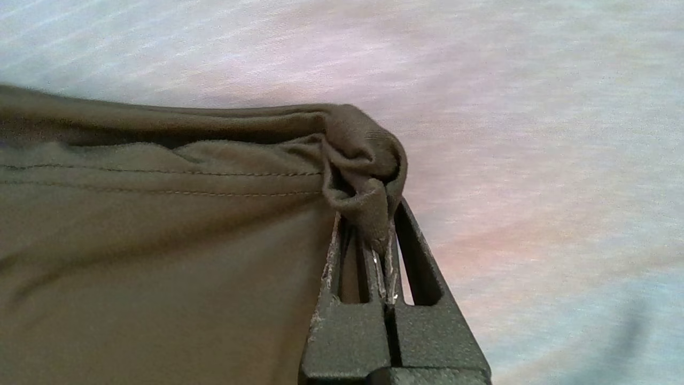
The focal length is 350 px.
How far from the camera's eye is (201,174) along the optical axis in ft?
0.476

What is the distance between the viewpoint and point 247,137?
0.494 feet

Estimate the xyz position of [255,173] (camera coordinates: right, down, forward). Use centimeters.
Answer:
(-3.7, -0.9, 14.6)

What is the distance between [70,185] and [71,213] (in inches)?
0.46

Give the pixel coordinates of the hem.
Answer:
[364, 176]

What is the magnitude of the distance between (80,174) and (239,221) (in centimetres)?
6.9

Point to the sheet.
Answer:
[534,134]

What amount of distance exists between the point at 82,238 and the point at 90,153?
0.037 meters

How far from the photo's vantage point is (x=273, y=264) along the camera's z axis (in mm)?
154

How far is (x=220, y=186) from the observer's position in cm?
14.5

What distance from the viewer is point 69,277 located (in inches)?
6.08

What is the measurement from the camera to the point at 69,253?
0.490 feet

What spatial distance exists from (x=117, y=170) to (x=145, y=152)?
0.013 meters

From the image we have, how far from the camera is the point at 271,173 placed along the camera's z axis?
14.6cm

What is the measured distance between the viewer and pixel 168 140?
15.1 cm

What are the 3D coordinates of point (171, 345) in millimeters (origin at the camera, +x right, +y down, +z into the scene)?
(-79, 69, 158)
